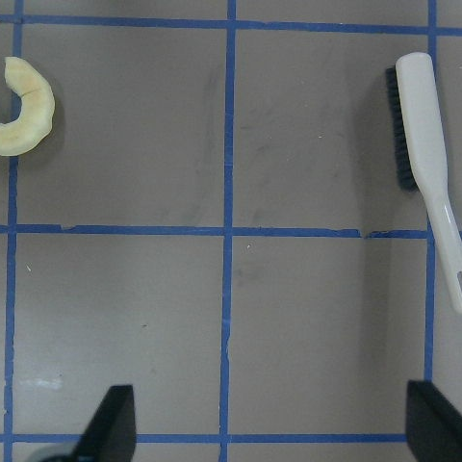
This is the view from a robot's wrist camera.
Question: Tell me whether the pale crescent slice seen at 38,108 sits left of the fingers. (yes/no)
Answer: yes

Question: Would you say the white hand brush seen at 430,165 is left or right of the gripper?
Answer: right

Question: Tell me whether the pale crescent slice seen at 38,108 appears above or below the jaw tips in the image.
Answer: above

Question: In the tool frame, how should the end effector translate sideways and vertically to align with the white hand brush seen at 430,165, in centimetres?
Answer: right 19.1 cm; up 9.8 cm

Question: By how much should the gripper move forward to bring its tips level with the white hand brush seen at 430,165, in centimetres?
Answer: 31.3 cm

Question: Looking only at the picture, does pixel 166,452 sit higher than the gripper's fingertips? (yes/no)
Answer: no

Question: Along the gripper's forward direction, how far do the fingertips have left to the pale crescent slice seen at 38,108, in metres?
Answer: 0.338 m

